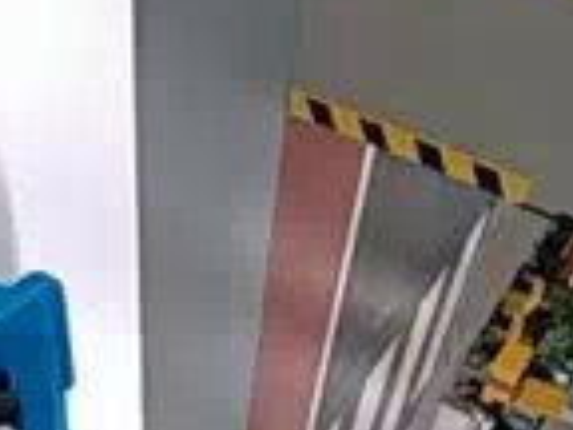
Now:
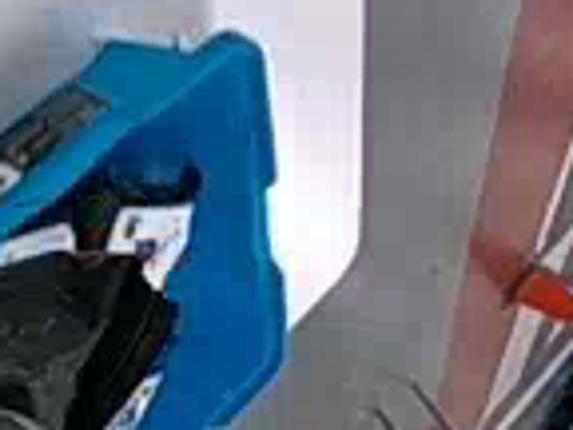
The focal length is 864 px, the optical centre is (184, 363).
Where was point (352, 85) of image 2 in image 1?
[131, 308]
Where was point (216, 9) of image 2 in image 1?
[24, 251]
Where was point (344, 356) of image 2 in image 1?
out of view
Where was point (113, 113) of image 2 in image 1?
out of view
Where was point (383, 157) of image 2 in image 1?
[162, 366]
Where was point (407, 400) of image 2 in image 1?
out of view
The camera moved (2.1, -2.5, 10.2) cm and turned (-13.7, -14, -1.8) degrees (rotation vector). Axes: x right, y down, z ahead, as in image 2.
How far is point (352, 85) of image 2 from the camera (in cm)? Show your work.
Match in image 1: (131, 308)
Lens distortion: small
With the camera's turn undone = (131, 308) rotated by (13.7, 14, 1.8) degrees = (353, 91)
Shift in y = 91 - 85 = 6 px, too small to triangulate
Depth ≈ 64.8 cm
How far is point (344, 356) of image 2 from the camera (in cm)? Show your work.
Match in image 1: out of view, so can't triangulate
Depth ≈ 346.5 cm
